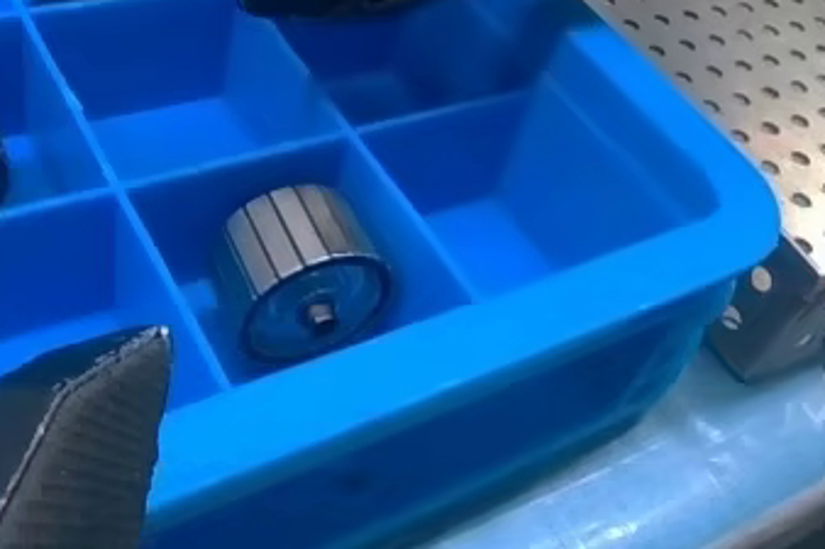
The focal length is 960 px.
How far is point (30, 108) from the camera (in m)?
0.222
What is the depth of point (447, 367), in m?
0.158
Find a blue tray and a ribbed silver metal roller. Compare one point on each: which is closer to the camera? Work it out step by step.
Blue tray: at (565, 218), depth ≈ 23.9 cm
Ribbed silver metal roller: at (303, 279), depth ≈ 19.8 cm
Depths: 19.8 < 23.9
Closer to the camera: ribbed silver metal roller
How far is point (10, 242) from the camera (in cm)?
18.4
